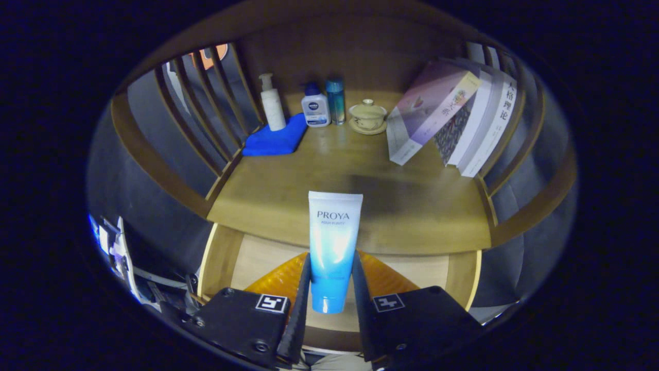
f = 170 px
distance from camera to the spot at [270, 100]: 311 mm.
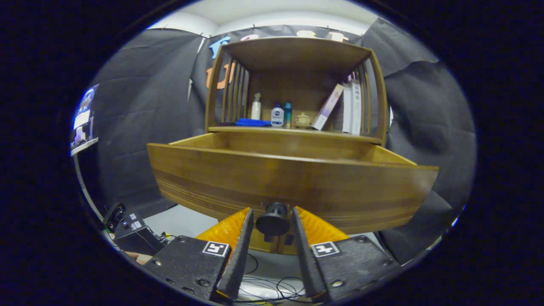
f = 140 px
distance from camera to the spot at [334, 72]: 538 mm.
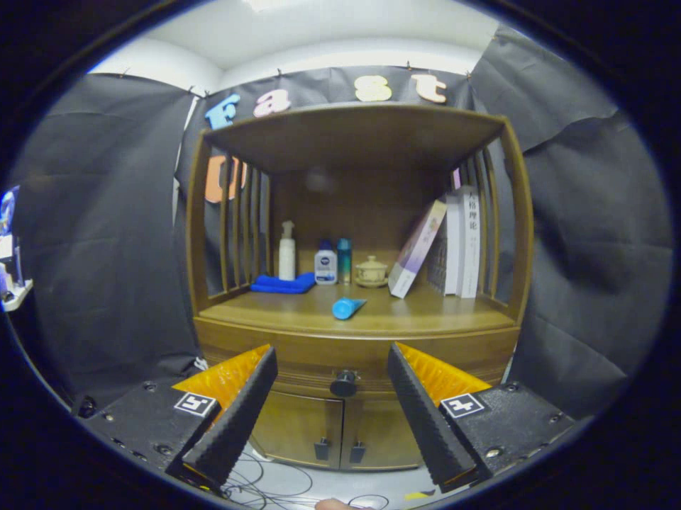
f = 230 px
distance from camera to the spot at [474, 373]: 262 mm.
